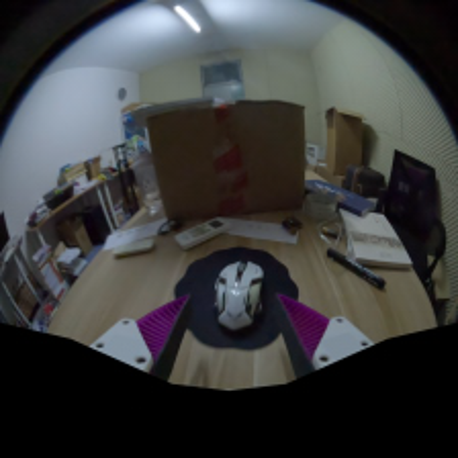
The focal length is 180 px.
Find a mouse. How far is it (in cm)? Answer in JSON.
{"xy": [238, 289], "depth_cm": 22.6}
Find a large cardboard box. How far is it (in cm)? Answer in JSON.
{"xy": [240, 158], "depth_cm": 43.1}
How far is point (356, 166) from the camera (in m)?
1.392
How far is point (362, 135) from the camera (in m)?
1.516
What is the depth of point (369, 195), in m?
1.305
